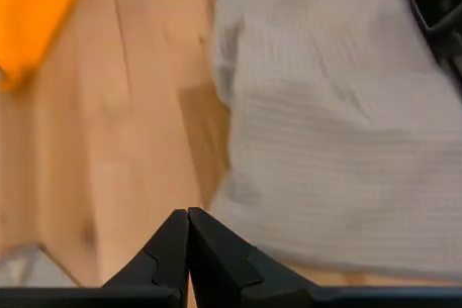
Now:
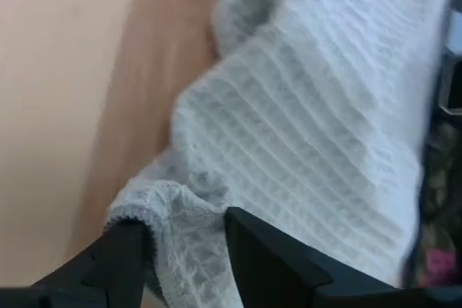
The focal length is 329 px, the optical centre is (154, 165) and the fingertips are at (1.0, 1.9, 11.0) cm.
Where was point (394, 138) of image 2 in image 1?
[394, 75]
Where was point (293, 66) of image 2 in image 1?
[262, 98]
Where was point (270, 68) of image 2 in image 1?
[253, 106]
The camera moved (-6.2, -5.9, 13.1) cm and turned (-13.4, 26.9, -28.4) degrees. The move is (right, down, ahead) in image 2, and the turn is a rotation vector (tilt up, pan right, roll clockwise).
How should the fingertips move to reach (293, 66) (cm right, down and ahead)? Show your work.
Same point in image 1: (262, 98)
Lens distortion: small
Corrected for the turn = (262, 98) rotated by (13.4, -26.9, 28.4) degrees = (149, 45)
Disparity in x = 149 − 293 = -144 px
Pixels from centre = 149 − 154 = -5 px
Depth = (focal length × move right − pixels from centre × move ahead) ÷ disparity = (329 × (-6.2) − (-5) × 13.1) ÷ (-144) = (-2039.8 − (-65.5)) ÷ (-144) = -1974.3 ÷ (-144) = 13.7 cm
Right of the camera = (x − centre x) × depth ÷ focal length = (293 − 154) × 13.7 ÷ 329 = 5.8 cm
Down from the camera = (y − centre y) × depth ÷ focal length = (66 − 165) × 13.7 ÷ 329 = -4.1 cm
From the fingertips = (right, down, depth) − fingertips = (5.8, -4.1, 13.7) − (1.0, 1.9, 11.0) = (4.8, -6.0, 2.7) cm
Between the fingers? no
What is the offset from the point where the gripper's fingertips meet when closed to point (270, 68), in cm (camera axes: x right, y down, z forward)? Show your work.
Same point in image 1: (253, 106)
Lens distortion: small
Corrected for the turn = (253, 106) rotated by (13.4, -26.9, 28.4) degrees = (138, 47)
Disparity in x = 138 − 270 = -132 px
Pixels from centre = 138 − 154 = -16 px
Depth = (focal length × move right − pixels from centre × move ahead) ÷ disparity = (329 × (-6.2) − (-16) × 13.1) ÷ (-132) = (-2039.8 − (-209.6)) ÷ (-132) = -1830.2 ÷ (-132) = 13.9 cm
Right of the camera = (x − centre x) × depth ÷ focal length = (270 − 154) × 13.9 ÷ 329 = 4.9 cm
Down from the camera = (y − centre y) × depth ÷ focal length = (68 − 165) × 13.9 ÷ 329 = -4.1 cm
From the fingertips = (right, down, depth) − fingertips = (4.9, -4.1, 13.9) − (1.0, 1.9, 11.0) = (3.9, -6.0, 2.9) cm
Between the fingers? no
